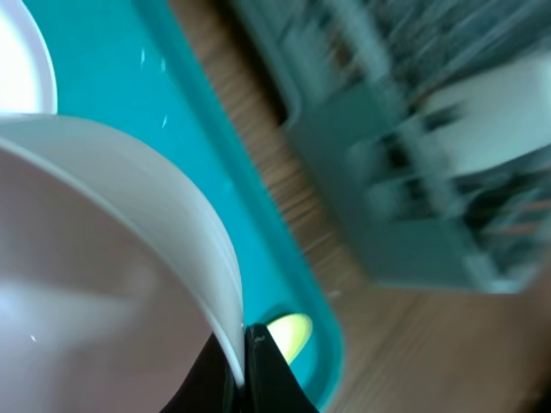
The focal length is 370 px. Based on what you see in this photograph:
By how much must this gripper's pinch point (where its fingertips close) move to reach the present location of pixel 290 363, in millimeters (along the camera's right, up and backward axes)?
(21, -85, -191)

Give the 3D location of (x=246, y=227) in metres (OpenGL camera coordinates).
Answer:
(-0.022, -0.016, -0.276)

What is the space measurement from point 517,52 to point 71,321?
1.433 ft

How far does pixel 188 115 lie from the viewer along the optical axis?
0.262 meters

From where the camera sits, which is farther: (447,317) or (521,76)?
(447,317)

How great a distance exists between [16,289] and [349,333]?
260 mm

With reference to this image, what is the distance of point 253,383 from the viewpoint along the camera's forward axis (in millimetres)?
63

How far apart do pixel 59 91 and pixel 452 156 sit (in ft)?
0.917

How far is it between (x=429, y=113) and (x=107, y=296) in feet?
0.893

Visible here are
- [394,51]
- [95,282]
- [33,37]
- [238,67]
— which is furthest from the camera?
[394,51]

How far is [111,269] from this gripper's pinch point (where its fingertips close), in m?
0.058

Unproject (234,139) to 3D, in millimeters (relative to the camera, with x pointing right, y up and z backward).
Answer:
(-30, 48, -266)

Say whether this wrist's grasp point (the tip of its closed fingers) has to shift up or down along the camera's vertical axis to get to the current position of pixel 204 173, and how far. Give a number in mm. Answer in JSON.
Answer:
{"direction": "up", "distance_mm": 57}

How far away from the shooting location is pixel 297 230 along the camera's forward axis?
0.301 meters

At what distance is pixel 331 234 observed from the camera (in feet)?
1.039

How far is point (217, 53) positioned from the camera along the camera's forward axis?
28.0cm

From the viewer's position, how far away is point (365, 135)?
9.72 inches

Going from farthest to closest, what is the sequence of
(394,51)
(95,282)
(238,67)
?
(394,51) > (238,67) > (95,282)

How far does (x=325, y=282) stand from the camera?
0.310 metres

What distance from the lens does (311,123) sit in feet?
0.896

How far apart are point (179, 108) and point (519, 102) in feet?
0.755

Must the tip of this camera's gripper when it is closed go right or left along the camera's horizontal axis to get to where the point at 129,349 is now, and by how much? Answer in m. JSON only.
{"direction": "left", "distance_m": 0.042}

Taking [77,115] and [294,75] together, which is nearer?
[77,115]

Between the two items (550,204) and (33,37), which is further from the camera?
(550,204)

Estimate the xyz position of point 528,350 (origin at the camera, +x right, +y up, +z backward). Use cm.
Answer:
(27.2, -15.6, -42.5)

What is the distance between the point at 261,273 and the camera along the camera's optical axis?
279mm

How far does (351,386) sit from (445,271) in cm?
12.8
